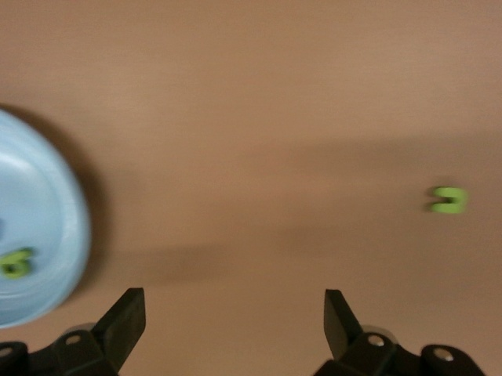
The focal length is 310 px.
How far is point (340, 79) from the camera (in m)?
0.252
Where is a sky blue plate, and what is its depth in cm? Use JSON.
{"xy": [32, 204], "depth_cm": 26.8}
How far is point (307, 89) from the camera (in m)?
0.254
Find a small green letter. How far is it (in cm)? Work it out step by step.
Position in the image: (448, 201)
Edge pixels: (446, 213), (449, 186)
Size in the image = √((449 - 446)² + (213 - 186)²) = 27 px
Actual size ≈ 2.4 cm
Distance = focal length × actual size / size in the image = 310 × 2.4 / 27 = 27.6 cm
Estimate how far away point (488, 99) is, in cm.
25.7
